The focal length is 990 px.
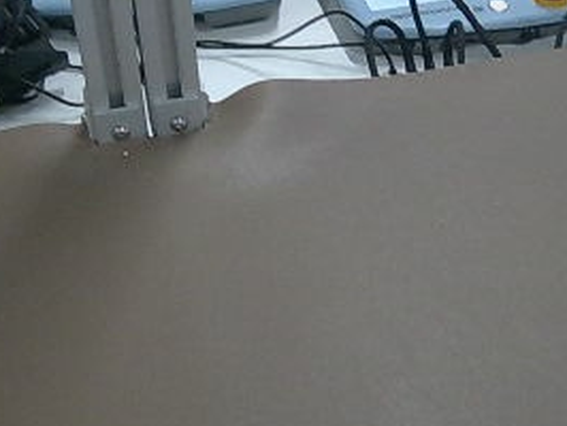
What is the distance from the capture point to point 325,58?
835 mm

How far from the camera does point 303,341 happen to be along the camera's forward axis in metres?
0.46

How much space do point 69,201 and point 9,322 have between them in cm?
8.7

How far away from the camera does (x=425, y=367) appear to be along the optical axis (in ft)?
1.45

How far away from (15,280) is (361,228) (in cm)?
17.4

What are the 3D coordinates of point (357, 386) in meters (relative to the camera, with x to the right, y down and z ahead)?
(0.032, 0.076, 0.436)

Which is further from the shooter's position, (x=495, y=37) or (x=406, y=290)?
(x=495, y=37)

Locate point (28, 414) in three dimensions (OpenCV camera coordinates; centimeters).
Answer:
(-10.8, 8.6, 43.4)

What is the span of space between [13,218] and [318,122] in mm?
180

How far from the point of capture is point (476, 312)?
0.47 meters

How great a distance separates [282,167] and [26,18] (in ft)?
1.15

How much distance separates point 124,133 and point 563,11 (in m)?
0.43

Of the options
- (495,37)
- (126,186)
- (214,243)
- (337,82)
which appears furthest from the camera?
(495,37)

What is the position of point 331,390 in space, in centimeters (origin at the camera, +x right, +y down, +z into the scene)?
(2.1, 7.7, 43.5)

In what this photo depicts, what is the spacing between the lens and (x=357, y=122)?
58.7 cm

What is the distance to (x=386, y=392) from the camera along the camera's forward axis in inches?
17.02

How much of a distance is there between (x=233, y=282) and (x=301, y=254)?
38mm

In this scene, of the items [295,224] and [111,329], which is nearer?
[111,329]

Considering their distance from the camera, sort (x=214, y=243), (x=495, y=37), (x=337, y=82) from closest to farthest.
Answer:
(x=214, y=243) < (x=337, y=82) < (x=495, y=37)

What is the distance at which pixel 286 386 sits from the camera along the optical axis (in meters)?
0.44

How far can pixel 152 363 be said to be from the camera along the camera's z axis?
0.45 m

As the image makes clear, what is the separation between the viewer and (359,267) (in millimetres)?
492

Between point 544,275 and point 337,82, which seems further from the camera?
point 337,82
